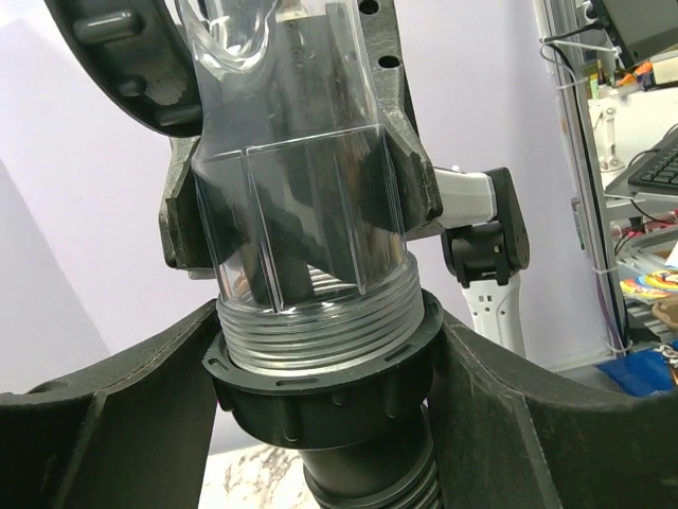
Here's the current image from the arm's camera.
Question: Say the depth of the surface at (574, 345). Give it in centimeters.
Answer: ~82.7 centimetres

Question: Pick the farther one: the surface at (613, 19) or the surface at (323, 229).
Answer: the surface at (613, 19)

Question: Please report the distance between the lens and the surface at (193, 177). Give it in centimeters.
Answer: ~10.3 centimetres

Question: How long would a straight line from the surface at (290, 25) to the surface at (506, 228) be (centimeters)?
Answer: ~44.0 centimetres

